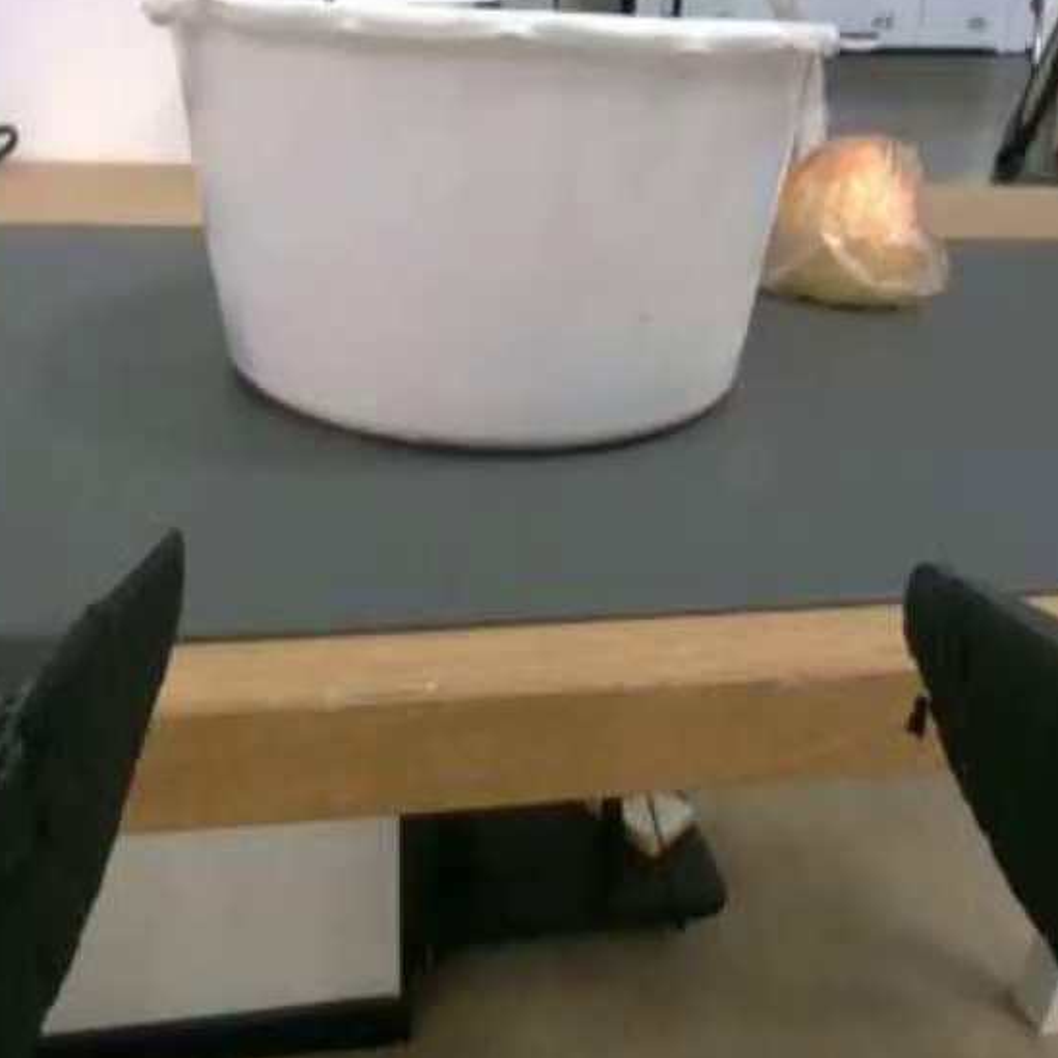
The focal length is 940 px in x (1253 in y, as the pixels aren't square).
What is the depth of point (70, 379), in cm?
34.2
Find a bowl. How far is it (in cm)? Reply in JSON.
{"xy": [483, 203], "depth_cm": 26.1}
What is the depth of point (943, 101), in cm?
305.7
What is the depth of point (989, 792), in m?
0.11
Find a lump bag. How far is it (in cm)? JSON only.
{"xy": [850, 221], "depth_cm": 44.0}
